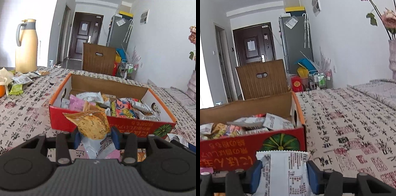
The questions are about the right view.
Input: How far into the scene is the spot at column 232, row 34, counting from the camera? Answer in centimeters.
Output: roughly 437.4 centimeters
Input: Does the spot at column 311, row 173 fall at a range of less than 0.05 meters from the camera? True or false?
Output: false
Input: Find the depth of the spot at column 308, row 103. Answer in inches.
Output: roughly 22.0 inches
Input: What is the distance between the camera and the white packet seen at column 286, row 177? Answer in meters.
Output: roughly 0.112 meters
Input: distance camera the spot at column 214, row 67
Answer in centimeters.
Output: roughly 294.8 centimeters
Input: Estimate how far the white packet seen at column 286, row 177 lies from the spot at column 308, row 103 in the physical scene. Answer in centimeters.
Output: roughly 45.0 centimeters
